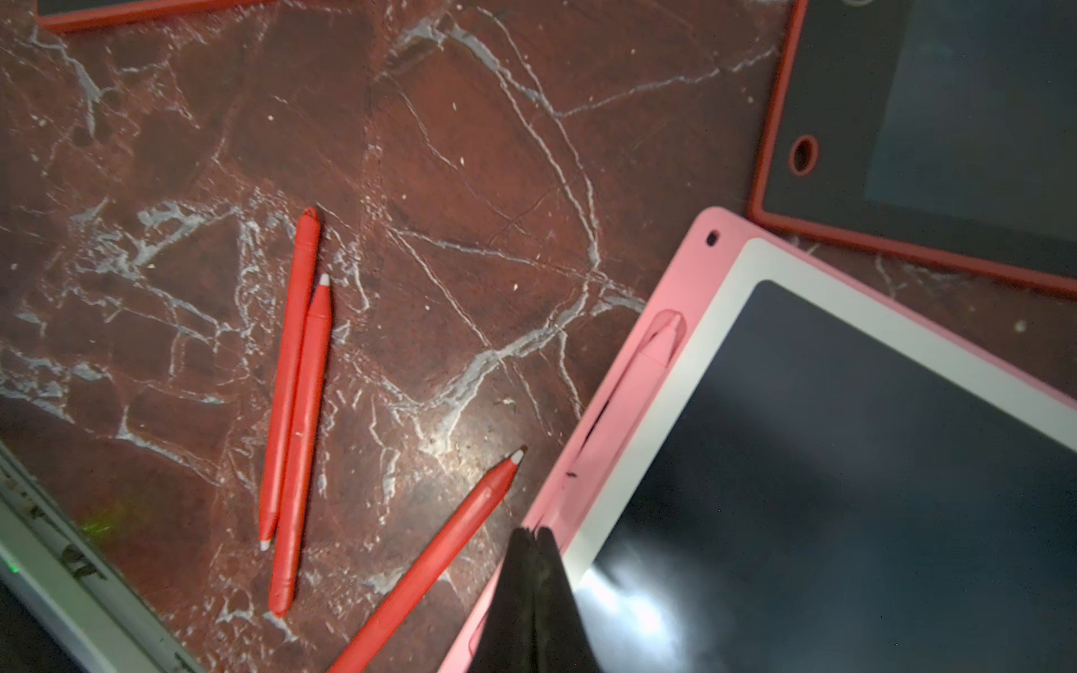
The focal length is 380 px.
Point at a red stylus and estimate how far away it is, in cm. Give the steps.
Location: (320, 316)
Edge pixels: (277, 615), (325, 274)
Size in the image = √((325 - 277)² + (615 - 274)²) = 344 px
Real size ≈ 11.6 cm
Distance from the camera = focal length · real size / size in the image = 380 · 11.6 / 344 = 12.8 cm
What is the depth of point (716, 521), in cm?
11.4
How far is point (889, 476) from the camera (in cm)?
10.8
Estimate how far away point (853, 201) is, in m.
0.109
